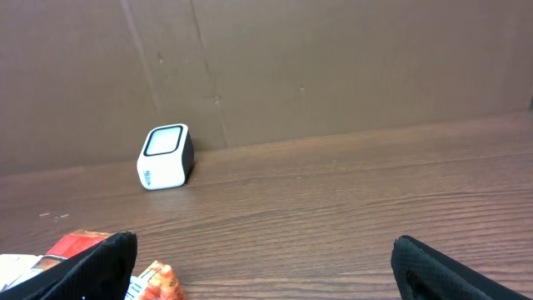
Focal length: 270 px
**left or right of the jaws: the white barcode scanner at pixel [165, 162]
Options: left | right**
left

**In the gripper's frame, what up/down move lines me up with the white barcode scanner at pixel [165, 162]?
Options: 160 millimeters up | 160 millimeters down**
160 millimeters down

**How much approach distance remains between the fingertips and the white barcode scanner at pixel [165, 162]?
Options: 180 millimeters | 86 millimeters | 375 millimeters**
375 millimeters

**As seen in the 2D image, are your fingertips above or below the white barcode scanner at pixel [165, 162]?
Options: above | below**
below

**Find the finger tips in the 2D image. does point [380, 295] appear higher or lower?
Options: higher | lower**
lower

